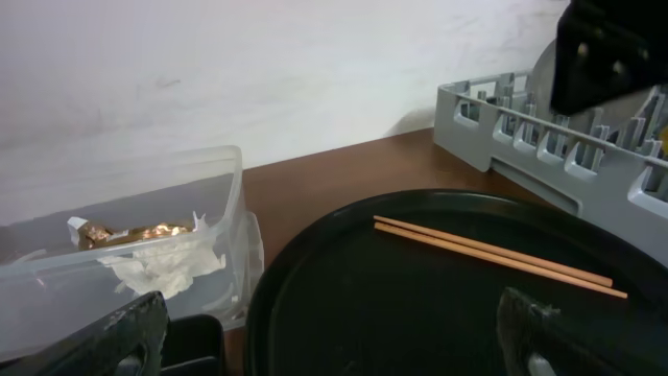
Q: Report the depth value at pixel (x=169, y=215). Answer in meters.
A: 0.443 meters, roughly.
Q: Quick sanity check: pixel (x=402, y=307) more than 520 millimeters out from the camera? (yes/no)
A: No.
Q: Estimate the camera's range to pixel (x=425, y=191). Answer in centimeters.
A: Its depth is about 45.8 centimeters.
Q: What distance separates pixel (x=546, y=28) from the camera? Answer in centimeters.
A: It's 72.0 centimeters away.
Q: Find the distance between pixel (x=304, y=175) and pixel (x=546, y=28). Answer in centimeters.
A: Just about 61.6 centimeters.
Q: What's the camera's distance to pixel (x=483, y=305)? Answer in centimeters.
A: Somewhere near 30.7 centimeters.
